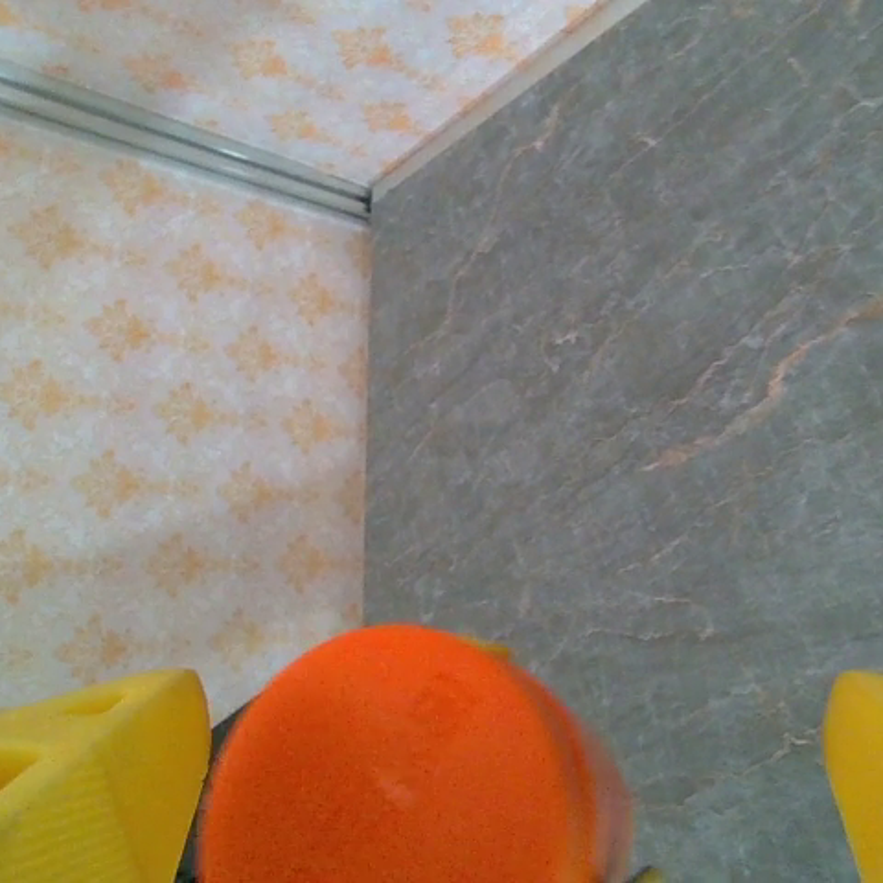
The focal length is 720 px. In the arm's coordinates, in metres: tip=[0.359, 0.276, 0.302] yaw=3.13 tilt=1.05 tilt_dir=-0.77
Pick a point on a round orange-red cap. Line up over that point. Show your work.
Round orange-red cap: pixel (400, 758)
Going straight down, the gripper lands at: (518, 705)
Error right in the image ≈ -0.011 m
Error up in the image ≈ -0.006 m
Image right, in the arm's axes = (cos(yaw), sin(yaw)) = (cos(3.13), sin(3.13)) = (-1.000, 0.012)
Image up, in the arm's axes = (-sin(yaw), cos(yaw)) = (-0.012, -1.000)
Move = error right · image right + error up · image up = -0.011 · (-1.000, 0.012) + (-0.006) · (-0.012, -1.000) = (0.011, 0.006) m
Target = tip + move = (0.359, 0.276) + (0.011, 0.006) = (0.370, 0.282) m
Distance to move = √(0.011² + 0.006²) = 0.013 m
Lined up already (within 0.02 m)? 0.013 < 0.02, so yes
